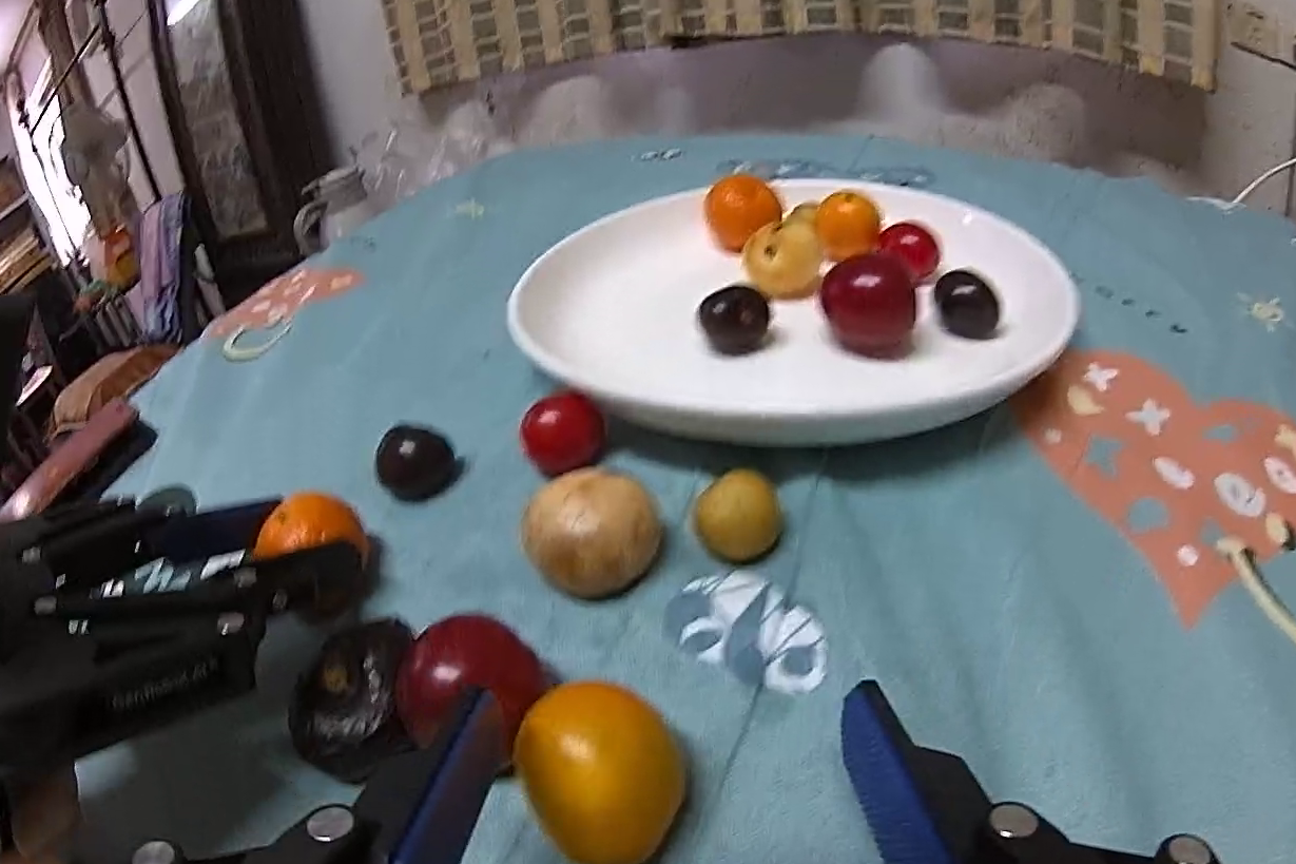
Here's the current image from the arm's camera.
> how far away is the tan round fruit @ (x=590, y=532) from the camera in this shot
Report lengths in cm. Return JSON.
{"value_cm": 17.9}
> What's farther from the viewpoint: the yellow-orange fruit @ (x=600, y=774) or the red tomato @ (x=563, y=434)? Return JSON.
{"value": "red tomato"}
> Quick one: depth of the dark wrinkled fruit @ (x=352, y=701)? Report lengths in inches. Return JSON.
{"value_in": 6.1}
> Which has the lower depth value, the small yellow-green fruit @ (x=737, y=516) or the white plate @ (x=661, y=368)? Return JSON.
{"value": "small yellow-green fruit"}
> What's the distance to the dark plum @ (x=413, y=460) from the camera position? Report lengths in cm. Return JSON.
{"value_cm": 23.1}
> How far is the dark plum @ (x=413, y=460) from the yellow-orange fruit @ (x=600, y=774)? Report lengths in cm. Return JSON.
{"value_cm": 15.6}
